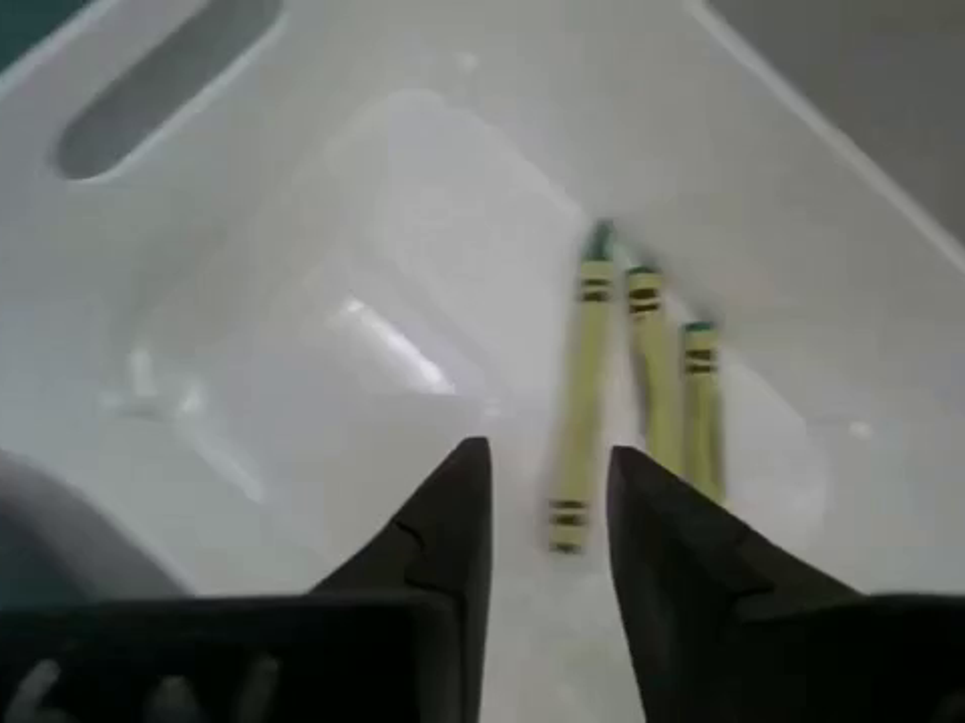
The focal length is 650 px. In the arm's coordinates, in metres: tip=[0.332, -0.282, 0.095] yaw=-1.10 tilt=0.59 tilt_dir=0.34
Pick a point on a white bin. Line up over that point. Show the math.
White bin: at (346, 223)
Going straight down, the gripper lands at: (505, 490)
Offset right in the image: about -0.047 m
Offset up in the image: about 0.073 m
Image right, in the arm's axes = (cos(yaw), sin(yaw)) = (cos(-1.10), sin(-1.10)) = (0.454, -0.891)
Image up, in the arm's axes = (-sin(yaw), cos(yaw)) = (0.891, 0.454)
Move = offset right * image right + offset up * image up = -0.047 * (0.454, -0.891) + 0.073 * (0.891, 0.454) = (0.044, 0.075) m
New position = tip + move = (0.332, -0.282) + (0.044, 0.075) = (0.376, -0.207) m
Length of the move = sqrt(0.044^2 + 0.075^2) = 0.087 m
Already lined up (within 0.02 m)? 0.087 >= 0.02, so no
